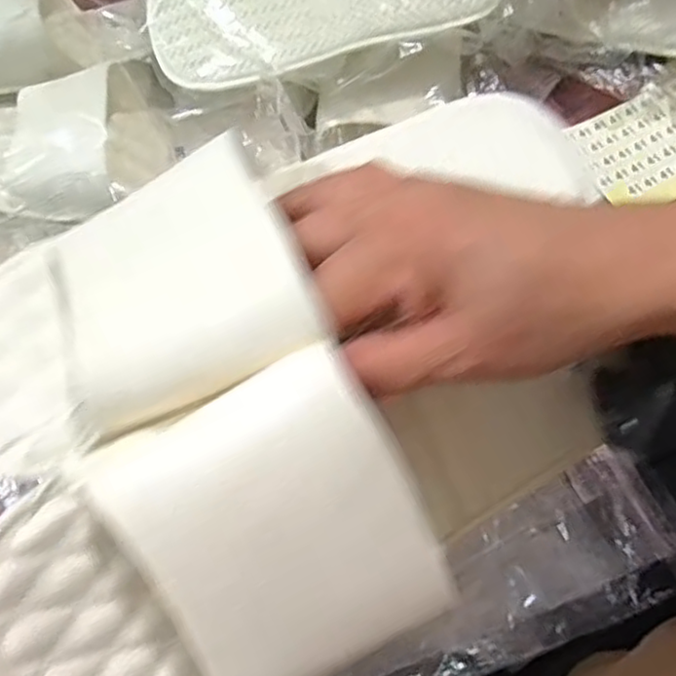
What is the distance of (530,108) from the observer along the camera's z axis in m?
0.303

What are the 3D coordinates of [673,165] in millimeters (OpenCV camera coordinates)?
(234, -121, 483)

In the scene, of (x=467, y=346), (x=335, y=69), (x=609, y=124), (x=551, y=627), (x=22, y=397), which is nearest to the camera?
(x=467, y=346)

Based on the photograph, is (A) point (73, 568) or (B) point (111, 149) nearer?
(A) point (73, 568)

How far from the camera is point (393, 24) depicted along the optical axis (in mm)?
431

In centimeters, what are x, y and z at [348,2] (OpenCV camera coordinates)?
(0.6, -21.4, 43.3)

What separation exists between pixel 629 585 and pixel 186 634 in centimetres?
25.6

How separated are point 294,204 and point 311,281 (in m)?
0.038

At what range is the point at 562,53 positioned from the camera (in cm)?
49.8

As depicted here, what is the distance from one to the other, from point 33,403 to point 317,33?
0.995 ft

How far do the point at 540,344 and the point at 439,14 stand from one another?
0.995ft

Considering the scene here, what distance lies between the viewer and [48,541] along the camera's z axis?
0.223 metres

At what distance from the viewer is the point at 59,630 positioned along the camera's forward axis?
0.223m

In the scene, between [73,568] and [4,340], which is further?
[4,340]

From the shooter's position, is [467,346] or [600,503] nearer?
[467,346]

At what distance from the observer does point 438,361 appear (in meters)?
0.217

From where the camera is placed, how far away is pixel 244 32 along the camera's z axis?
0.440 m

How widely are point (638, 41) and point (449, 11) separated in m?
0.155

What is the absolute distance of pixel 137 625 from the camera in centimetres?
23.5

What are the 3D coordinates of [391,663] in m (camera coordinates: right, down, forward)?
(0.028, 0.173, 0.373)

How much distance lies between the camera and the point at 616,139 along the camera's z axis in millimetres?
494

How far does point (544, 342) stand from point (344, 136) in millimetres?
298

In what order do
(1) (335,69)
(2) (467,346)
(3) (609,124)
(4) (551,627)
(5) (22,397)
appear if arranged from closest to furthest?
(2) (467,346)
(5) (22,397)
(4) (551,627)
(1) (335,69)
(3) (609,124)
